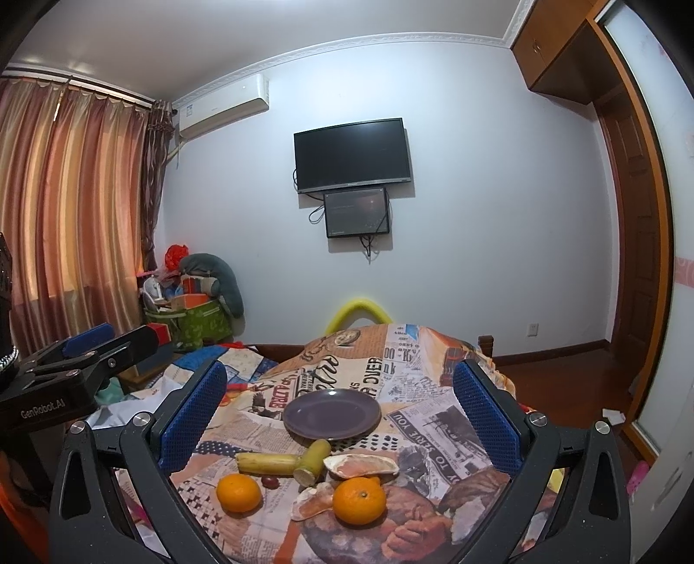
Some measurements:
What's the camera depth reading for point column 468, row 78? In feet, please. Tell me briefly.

Roughly 4.3 ft.

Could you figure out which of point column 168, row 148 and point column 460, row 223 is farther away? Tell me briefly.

Point column 168, row 148 is further away.

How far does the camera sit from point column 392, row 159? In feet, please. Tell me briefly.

It's about 4.9 ft away.

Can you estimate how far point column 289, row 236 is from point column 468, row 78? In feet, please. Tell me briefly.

Just about 5.8 ft.

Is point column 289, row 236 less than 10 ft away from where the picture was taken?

yes

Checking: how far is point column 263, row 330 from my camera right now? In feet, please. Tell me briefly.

The camera is 6.4 ft from point column 263, row 330.

